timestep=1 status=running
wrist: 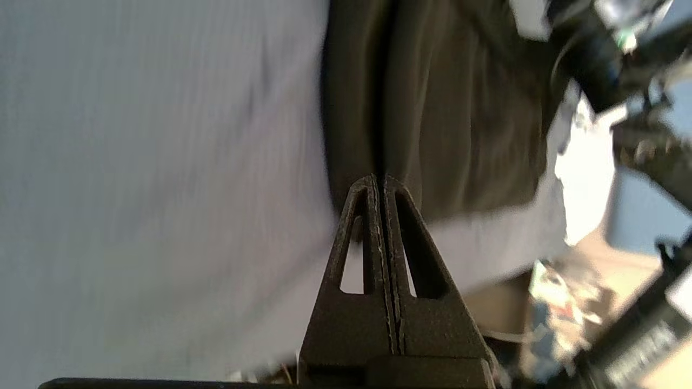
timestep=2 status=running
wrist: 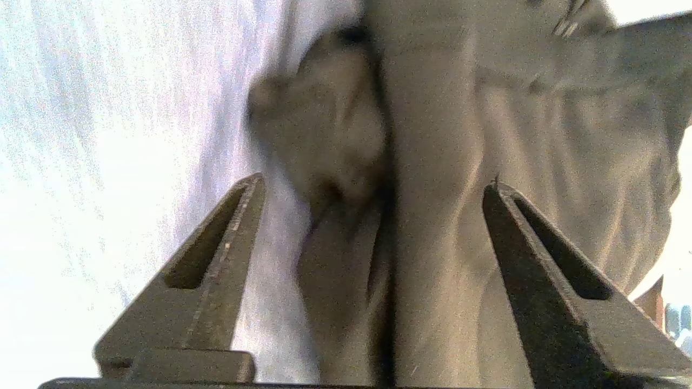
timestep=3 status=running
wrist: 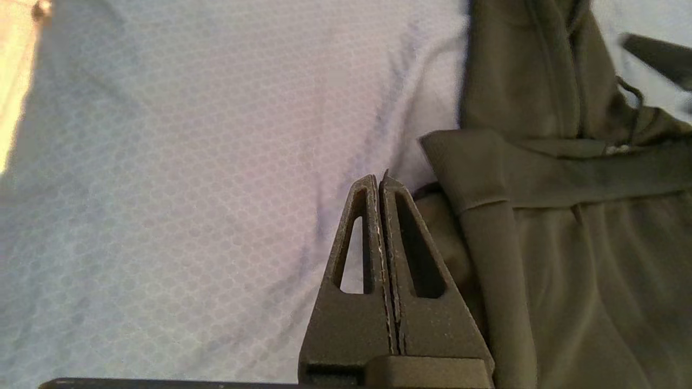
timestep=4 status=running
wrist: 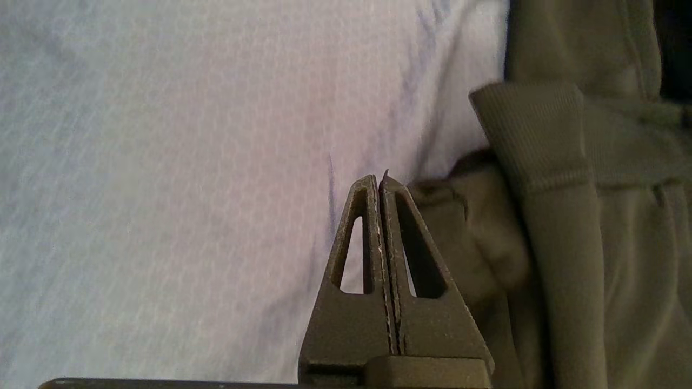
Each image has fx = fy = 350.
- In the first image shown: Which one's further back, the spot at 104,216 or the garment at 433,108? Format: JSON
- {"result": "garment at 433,108"}
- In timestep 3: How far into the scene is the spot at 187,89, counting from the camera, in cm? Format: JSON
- {"result_cm": 24.2}
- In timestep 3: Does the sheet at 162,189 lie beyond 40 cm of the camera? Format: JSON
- {"result": false}
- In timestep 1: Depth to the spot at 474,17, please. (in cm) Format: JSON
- {"result_cm": 38.3}
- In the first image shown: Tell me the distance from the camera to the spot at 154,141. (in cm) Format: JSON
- {"result_cm": 19.2}
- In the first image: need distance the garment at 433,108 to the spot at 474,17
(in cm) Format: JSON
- {"result_cm": 12.8}
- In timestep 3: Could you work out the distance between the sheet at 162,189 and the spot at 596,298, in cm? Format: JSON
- {"result_cm": 34.0}
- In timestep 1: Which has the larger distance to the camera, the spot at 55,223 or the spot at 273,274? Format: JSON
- {"result": "spot at 273,274"}
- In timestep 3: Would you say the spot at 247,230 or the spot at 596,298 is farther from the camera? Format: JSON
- {"result": "spot at 596,298"}
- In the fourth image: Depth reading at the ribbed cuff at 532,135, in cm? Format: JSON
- {"result_cm": 18.5}
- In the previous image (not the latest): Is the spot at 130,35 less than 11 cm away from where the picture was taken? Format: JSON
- {"result": false}
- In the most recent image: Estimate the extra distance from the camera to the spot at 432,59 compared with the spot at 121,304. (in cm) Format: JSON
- {"result_cm": 7.8}
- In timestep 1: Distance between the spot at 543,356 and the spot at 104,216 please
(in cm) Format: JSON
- {"result_cm": 152.5}
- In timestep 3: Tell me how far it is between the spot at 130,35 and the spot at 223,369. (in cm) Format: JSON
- {"result_cm": 22.9}
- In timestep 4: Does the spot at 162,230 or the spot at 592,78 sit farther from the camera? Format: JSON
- {"result": "spot at 592,78"}
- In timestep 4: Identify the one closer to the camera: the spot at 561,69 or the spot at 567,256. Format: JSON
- {"result": "spot at 567,256"}
